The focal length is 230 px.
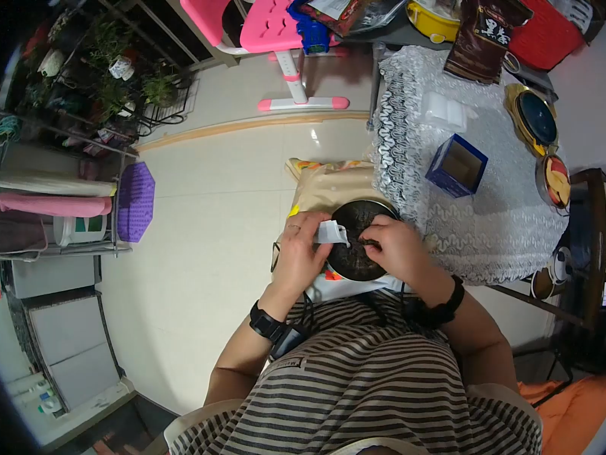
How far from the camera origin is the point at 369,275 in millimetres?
435

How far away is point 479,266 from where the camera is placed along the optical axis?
1.150 ft

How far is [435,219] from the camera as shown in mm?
375

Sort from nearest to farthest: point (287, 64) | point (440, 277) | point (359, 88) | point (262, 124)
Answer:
1. point (440, 277)
2. point (287, 64)
3. point (359, 88)
4. point (262, 124)

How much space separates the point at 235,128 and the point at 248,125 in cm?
6.7

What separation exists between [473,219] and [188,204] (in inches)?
46.86

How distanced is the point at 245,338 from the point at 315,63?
1145mm

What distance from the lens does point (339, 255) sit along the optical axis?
1.400ft

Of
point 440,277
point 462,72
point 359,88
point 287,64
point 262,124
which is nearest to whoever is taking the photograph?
point 440,277

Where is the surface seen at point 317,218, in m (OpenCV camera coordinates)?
(0.023, -0.014, 0.362)

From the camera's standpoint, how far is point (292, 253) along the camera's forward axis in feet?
1.123

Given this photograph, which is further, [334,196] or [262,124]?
[262,124]

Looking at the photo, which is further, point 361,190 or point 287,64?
point 287,64

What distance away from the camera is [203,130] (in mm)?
1024

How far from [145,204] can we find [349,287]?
1.317 meters

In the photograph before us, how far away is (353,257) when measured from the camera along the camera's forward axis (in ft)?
1.413

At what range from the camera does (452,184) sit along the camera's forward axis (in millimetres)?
335

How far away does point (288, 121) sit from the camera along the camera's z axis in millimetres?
978

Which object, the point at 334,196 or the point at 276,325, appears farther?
the point at 334,196

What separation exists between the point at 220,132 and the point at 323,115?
1.624 feet

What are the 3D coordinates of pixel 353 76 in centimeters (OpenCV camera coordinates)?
(21.6, -69.4, 89.0)

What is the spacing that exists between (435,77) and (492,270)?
0.431 meters

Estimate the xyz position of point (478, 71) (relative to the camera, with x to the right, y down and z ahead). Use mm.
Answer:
(372, -348, 313)
